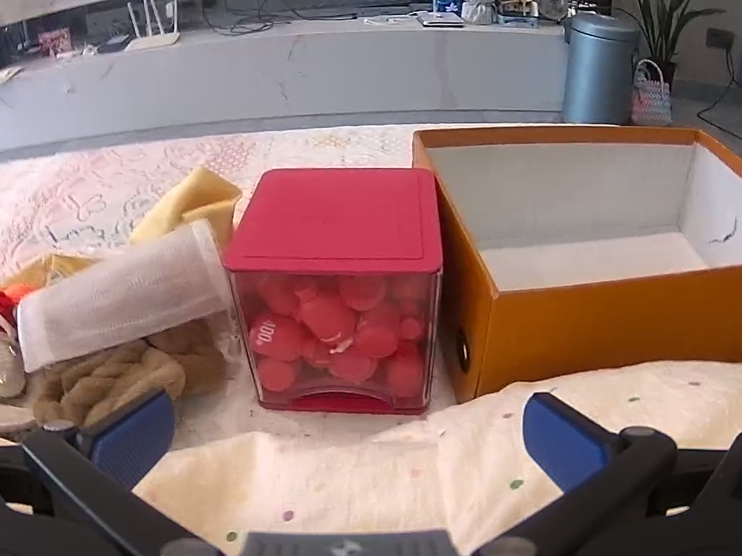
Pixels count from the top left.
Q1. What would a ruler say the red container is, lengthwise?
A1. 6.2 inches, roughly.

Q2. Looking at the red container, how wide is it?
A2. Just about 4.4 inches.

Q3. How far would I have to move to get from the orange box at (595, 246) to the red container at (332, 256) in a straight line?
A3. The distance is about 11.9 inches.

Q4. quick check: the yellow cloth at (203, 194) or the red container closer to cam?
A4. The red container, it seems.

